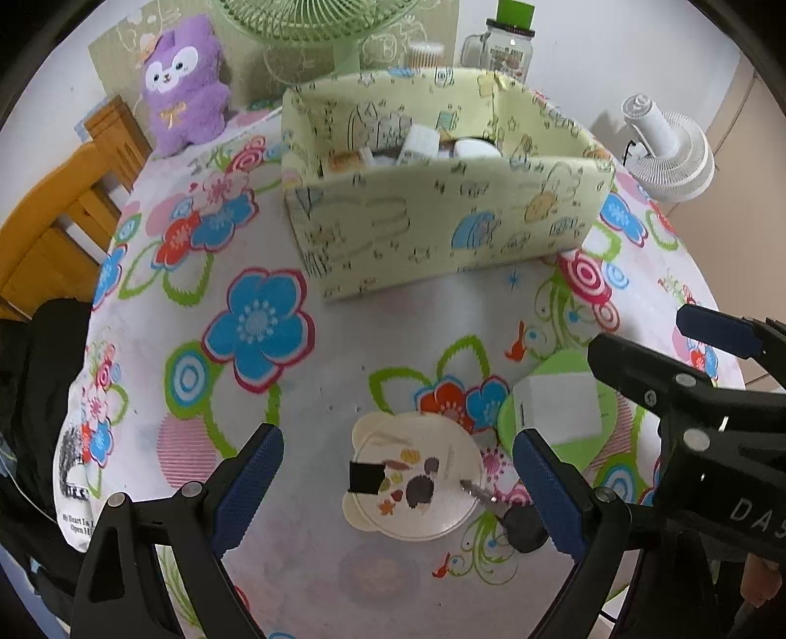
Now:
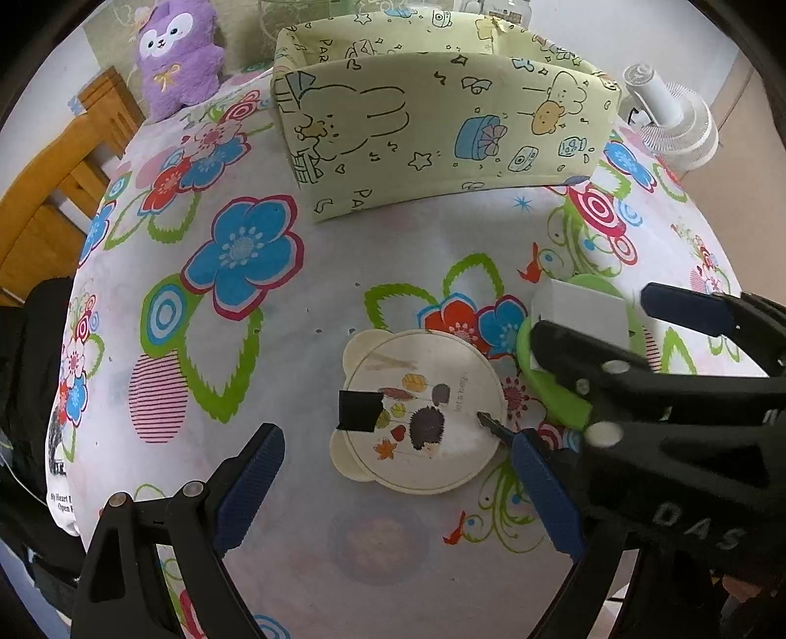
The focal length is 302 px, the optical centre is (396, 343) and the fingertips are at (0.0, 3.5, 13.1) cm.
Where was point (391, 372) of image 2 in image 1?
[392, 448]
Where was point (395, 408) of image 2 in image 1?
[394, 476]
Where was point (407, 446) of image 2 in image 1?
[404, 505]
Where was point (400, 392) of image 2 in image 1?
[399, 464]
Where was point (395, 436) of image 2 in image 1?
[394, 497]
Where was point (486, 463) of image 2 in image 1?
[467, 517]
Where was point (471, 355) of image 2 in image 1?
[457, 432]
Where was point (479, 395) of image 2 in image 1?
[463, 465]
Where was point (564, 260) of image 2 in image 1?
[548, 336]
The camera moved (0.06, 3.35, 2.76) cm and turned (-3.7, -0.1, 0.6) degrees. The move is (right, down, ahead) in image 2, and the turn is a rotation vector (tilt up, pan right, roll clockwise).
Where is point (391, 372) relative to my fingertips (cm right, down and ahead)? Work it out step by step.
Match in image 1: (392, 448)
Lens distortion: small
With the camera's turn undone = (392, 448) rotated by (3.7, 0.1, -0.6) degrees = (394, 427)
Parallax in y = 427 - 372 = 55 px
Pixels from centre = 427 - 343 = 84 px
Depth = (focal length * move down - pixels from centre * move ahead) / parallax = (302 * 3.35 - 84 * 2.76) / 55 = (1011.7 - 231.84) / 55 = 779.86 / 55 = 14.2 cm
Right of the camera = (x - centre x) * depth / focal length = (391 - 396) * 14.2 / 302 = -0.2 cm
Down from the camera = (y - centre y) * depth / focal length = (372 - 343) * 14.2 / 302 = 1.4 cm
Offset = (right, down, depth) - fingertips = (-0.2, 1.4, 14.2) - (0.0, 3.5, 13.1) = (-0.2, -2.1, 1.1) cm
Between the fingers? no
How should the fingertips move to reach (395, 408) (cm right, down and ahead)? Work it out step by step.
Match in image 1: (394, 476)
Lens distortion: too large to triangulate
Estimated depth: about 12.7 cm
Right of the camera = (x - centre x) * depth / focal length = (395 - 396) * 12.7 / 302 = 0.0 cm
Down from the camera = (y - centre y) * depth / focal length = (408 - 343) * 12.7 / 302 = 2.7 cm
Offset = (right, down, depth) - fingertips = (0.0, 2.7, 12.7) - (0.0, 3.5, 13.1) = (0.0, -0.8, -0.4) cm
Between the fingers? yes
